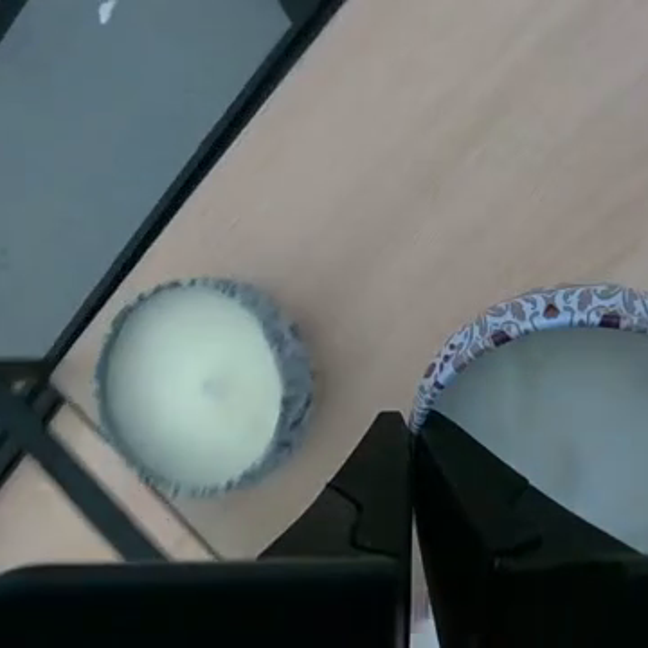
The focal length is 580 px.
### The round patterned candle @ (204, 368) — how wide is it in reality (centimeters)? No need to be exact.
6 cm

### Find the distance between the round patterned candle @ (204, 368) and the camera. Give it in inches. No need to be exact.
6 in

